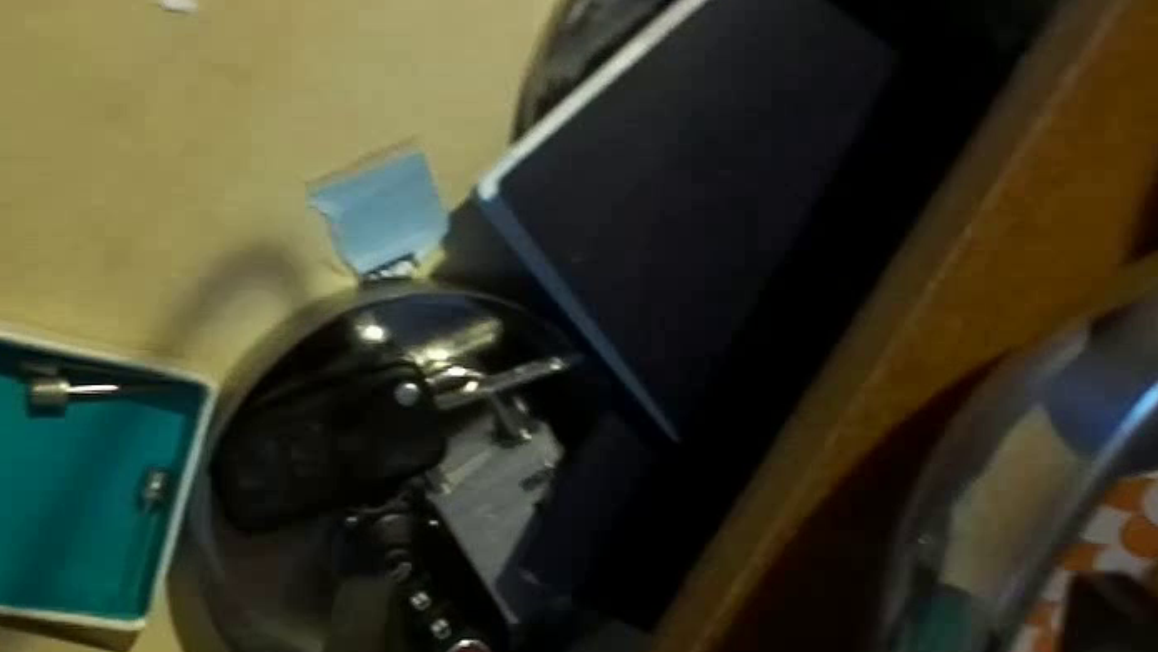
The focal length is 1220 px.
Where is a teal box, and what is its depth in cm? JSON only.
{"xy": [24, 487], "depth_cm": 31.4}
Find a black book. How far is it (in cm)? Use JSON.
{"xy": [693, 195], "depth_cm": 31.9}
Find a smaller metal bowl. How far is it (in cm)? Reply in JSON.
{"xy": [227, 617], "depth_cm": 34.7}
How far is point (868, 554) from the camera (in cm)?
25.0
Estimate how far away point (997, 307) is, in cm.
24.1
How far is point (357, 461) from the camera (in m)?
0.33
